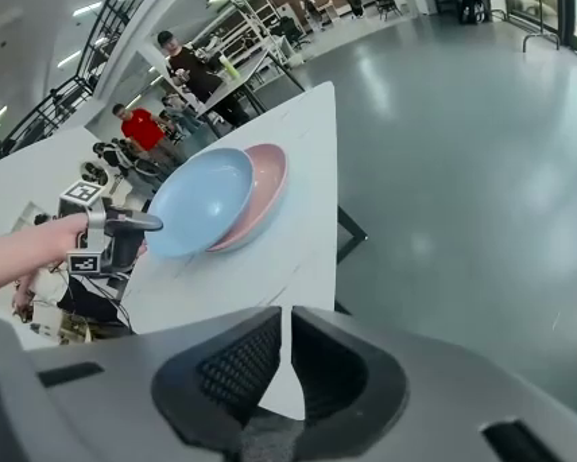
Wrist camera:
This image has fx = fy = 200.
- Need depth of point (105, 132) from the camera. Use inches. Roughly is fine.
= 167
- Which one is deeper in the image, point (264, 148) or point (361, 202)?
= point (361, 202)
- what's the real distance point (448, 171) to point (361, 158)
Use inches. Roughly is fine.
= 23
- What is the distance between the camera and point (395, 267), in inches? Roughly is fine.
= 37
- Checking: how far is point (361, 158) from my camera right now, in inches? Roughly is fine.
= 54
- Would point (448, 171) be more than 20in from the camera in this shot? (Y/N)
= Y.
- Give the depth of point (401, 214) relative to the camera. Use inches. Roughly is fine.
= 41
